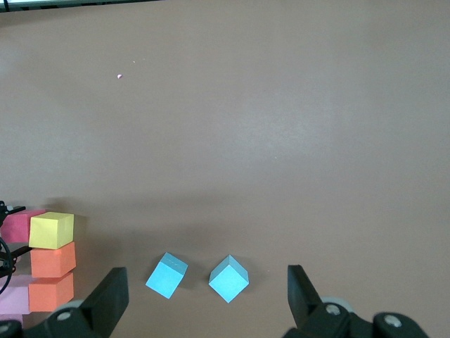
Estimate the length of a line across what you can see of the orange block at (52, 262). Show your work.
True size ≈ 5.9 cm
Endpoints: (52, 249), (54, 277)
Apparent size = √((54 − 52)² + (277 − 249)²) = 28 px
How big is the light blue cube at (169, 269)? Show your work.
True size ≈ 7.8 cm
Endpoints: (157, 291), (177, 258)
Apparent size = √((177 − 157)² + (291 − 258)²) = 39 px
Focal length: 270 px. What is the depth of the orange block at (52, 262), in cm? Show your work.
Depth = focal length × true size / apparent size = 270 × 5.9 / 28 = 56.9 cm
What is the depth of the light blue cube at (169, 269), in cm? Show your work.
Depth = focal length × true size / apparent size = 270 × 7.8 / 39 = 54.0 cm
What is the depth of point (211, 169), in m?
0.611
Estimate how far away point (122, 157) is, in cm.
61.5
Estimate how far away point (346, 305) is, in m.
0.618
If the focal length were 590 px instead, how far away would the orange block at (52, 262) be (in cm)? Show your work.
Depth = focal length × true size / apparent size = 590 × 5.9 / 28 = 124.3 cm
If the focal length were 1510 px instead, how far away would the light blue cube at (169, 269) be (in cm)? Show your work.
Depth = focal length × true size / apparent size = 1510 × 7.8 / 39 = 302.0 cm
